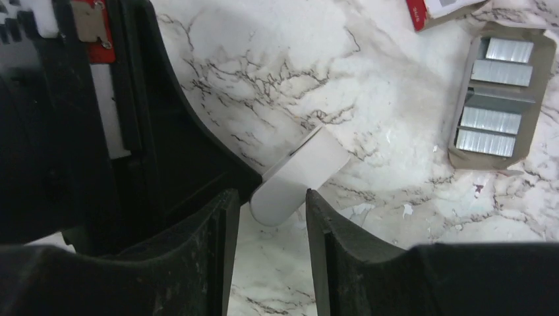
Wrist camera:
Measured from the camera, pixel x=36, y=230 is 9 cm away.
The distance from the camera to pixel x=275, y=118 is 19 cm.
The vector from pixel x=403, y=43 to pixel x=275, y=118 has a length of 9 cm.
